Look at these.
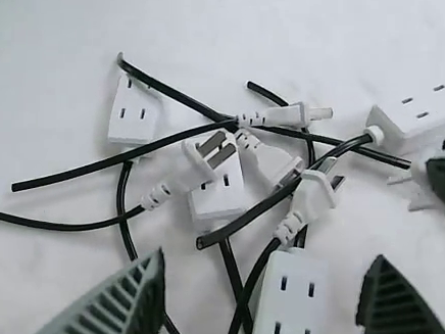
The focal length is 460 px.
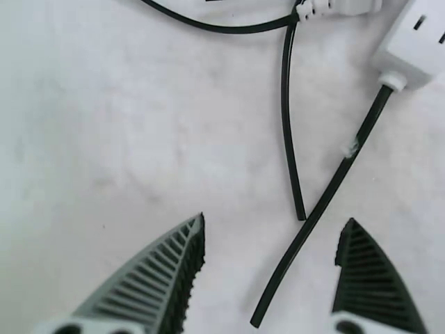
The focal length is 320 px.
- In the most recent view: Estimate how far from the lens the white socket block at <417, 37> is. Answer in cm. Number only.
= 13
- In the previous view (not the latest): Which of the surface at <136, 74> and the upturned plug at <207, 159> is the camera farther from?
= surface at <136, 74>
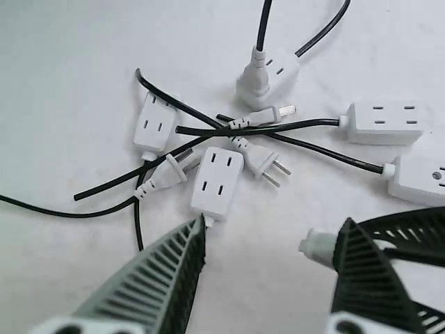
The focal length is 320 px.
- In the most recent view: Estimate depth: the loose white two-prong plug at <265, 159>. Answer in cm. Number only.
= 22
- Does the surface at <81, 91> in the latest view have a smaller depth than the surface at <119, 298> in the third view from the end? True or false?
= False
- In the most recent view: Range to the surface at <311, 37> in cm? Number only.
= 24
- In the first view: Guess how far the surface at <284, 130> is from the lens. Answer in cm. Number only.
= 24
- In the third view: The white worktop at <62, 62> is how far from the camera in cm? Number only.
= 25
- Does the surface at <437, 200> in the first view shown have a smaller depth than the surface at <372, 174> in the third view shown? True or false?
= True
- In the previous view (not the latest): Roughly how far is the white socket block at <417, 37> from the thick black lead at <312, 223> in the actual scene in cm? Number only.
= 9
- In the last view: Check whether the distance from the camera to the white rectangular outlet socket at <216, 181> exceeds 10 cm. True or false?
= True
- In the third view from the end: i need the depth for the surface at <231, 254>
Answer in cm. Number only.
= 21
